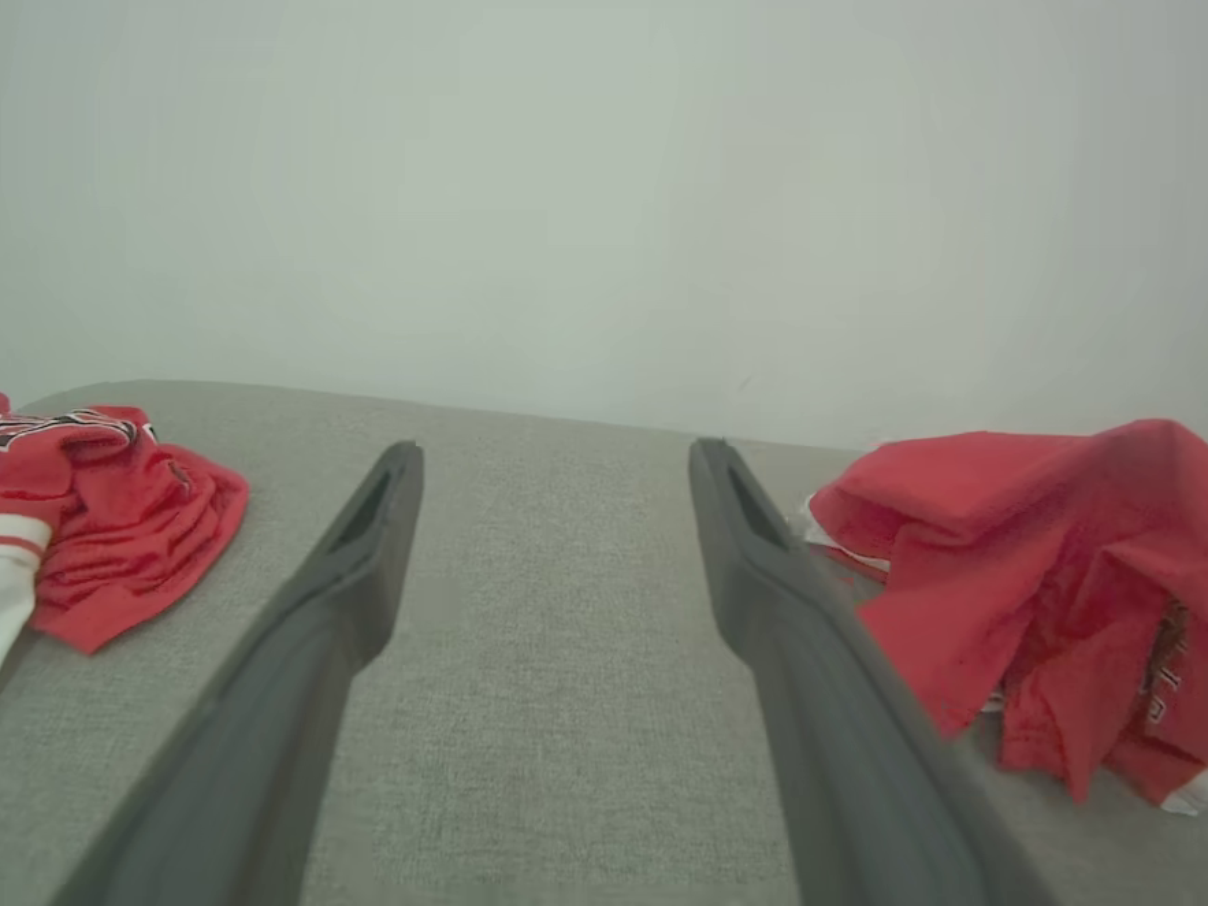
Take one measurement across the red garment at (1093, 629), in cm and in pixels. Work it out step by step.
Physical size ≈ 16.3 cm
Opposite edges: (1019, 435), (1159, 802)
Size in pixels = √((1159 - 1019)² + (802 - 435)²) = 393 px
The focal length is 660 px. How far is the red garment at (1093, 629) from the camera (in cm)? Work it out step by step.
Distance from the camera = focal length × physical size / size in pixels = 660 × 16.3 / 393 = 27.4 cm
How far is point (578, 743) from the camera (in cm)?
25.4
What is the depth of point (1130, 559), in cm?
23.5
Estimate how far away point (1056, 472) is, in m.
0.260
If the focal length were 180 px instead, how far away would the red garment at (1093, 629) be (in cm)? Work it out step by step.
Distance from the camera = focal length × physical size / size in pixels = 180 × 16.3 / 393 = 7.5 cm
